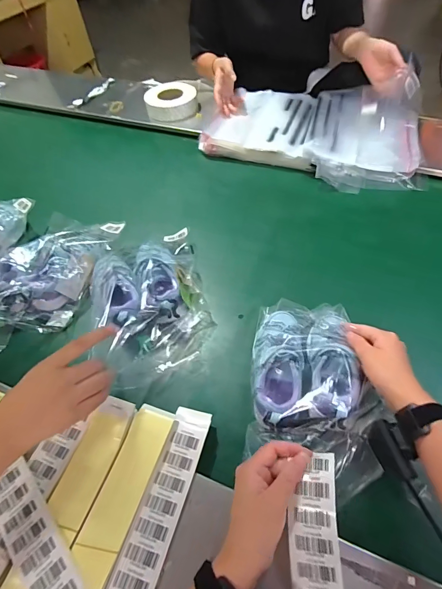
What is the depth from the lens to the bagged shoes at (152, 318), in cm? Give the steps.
Edge pixels: (111, 251), (150, 386)
Actual span parallel to the image plane: about 24.5 cm
Apparent span = sqrt((150 - 111)^2 + (386 - 251)^2) = 141 px
Focal length: about 340 px
Distance = focal length * actual span / apparent span = 340 * 24.5 / 141 = 59.1 cm
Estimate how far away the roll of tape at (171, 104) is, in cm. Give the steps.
Edge pixels: (144, 102), (198, 102)
Actual span parallel to the image plane: about 16.3 cm
Apparent span = 198 - 144 = 54 px
Distance = focal length * actual span / apparent span = 340 * 16.3 / 54 = 102.6 cm
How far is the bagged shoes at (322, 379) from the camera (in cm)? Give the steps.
Edge pixels: (287, 299), (287, 440)
Actual span parallel to the image plane: about 20.3 cm
Apparent span = 440 - 299 = 141 px
Distance = focal length * actual span / apparent span = 340 * 20.3 / 141 = 49.0 cm
